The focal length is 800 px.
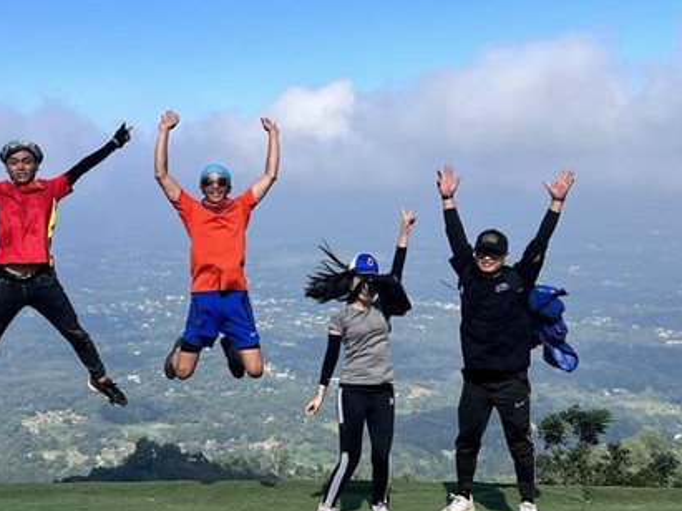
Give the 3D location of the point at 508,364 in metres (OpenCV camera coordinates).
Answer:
(1.29, 0.84, 6.24)

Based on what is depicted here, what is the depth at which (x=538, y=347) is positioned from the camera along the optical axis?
6.86 metres

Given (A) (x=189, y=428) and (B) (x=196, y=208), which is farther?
(A) (x=189, y=428)

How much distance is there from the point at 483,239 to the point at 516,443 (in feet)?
5.33

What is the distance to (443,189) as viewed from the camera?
261 inches

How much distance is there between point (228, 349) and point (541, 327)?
2.84 metres

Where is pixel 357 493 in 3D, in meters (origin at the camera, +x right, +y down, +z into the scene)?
(0.16, 2.33, 7.91)

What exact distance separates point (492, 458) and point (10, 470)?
35576 mm

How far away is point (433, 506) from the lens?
7438 millimetres

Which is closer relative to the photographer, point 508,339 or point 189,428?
point 508,339

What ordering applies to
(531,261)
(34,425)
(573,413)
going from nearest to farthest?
(531,261) < (573,413) < (34,425)

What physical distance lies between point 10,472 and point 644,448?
1710 inches

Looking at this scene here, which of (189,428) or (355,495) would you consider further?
(189,428)

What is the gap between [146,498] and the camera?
804 centimetres

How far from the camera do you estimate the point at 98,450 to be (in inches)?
2575

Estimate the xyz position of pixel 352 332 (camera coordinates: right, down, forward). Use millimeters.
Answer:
(92, 621, 6489)

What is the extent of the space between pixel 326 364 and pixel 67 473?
177 ft

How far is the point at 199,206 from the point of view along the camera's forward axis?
7.23 metres

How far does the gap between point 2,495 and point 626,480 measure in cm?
1440

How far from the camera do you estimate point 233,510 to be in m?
7.37

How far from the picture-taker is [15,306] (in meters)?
7.23

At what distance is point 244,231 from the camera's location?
7.32 m

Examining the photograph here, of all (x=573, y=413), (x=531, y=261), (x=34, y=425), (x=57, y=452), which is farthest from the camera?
(x=34, y=425)
